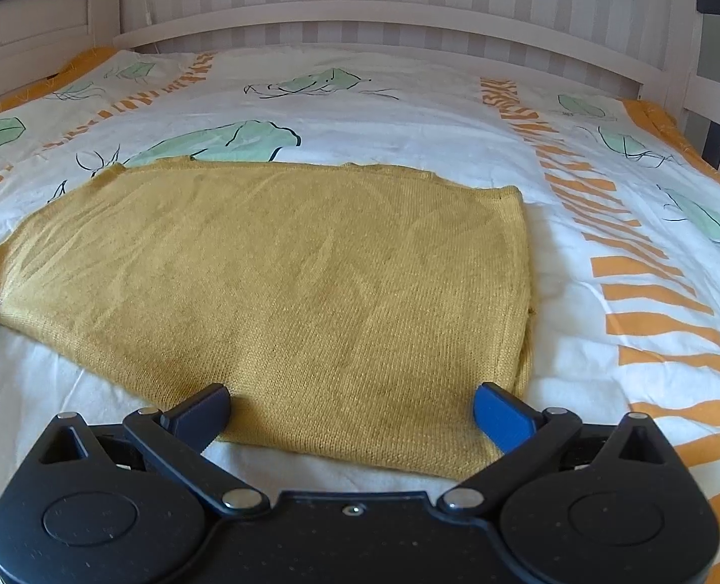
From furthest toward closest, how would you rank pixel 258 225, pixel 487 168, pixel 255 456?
pixel 487 168 → pixel 258 225 → pixel 255 456

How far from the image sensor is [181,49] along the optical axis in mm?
928

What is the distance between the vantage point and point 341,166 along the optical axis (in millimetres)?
285

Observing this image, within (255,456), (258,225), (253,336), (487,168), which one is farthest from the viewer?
(487,168)

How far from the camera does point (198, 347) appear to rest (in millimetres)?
139

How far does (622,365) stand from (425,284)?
10.4cm

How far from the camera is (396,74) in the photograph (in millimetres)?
781

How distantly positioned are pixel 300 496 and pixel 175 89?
3.194ft

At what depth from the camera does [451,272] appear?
0.579ft

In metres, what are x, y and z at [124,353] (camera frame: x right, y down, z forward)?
(-0.099, 0.025, 0.134)

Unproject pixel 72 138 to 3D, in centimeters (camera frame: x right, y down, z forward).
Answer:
(-50.8, -27.9, 47.5)

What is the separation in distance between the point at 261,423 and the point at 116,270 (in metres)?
0.139

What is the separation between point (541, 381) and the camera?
0.132 metres

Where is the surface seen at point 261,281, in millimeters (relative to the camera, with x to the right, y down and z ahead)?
(-47, -5, 172)

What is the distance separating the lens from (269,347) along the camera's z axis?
0.462 feet

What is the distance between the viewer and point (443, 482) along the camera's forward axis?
0.105 metres

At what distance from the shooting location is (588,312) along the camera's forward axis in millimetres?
169

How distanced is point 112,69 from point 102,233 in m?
1.007

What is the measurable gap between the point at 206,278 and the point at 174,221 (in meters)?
0.075

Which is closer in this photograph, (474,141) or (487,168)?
(487,168)

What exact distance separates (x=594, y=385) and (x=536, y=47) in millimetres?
1020

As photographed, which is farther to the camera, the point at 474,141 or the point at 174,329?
the point at 474,141

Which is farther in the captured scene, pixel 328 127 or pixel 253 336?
pixel 328 127
